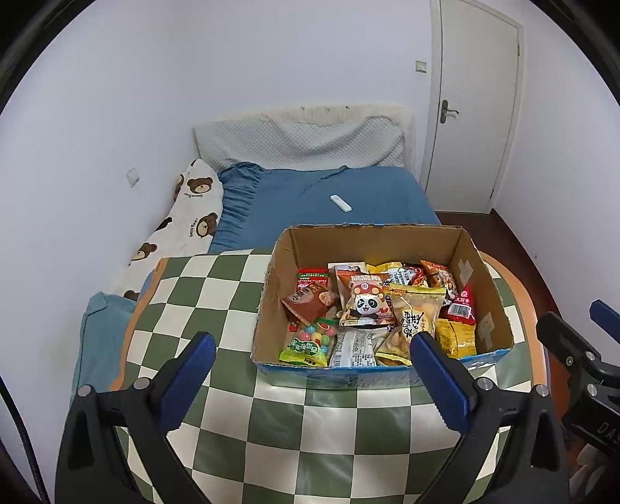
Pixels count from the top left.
Along the viewing direction, how far away is the checkered table near (233,295) in meters? Answer: 0.430 m
Please compare the point at (363,266) and the point at (338,95) and say which is nearer to the camera. Answer: the point at (363,266)
What distance separates the point at (126,339) from the camera in meters? Answer: 0.380 m
Of the point at (255,182) and the point at (386,417), which one is farther from the camera? Answer: the point at (255,182)
Checking: how far is the point at (126,339) from the checkered table near (233,295) in meters? Answer: 0.277 m
From where this photo was taken, how far away is the point at (153,138) in meters? Answer: 0.950 m
Please tell me the depth of the point at (170,277) as seen from the camera. Answer in meters. Answer: 0.483 m
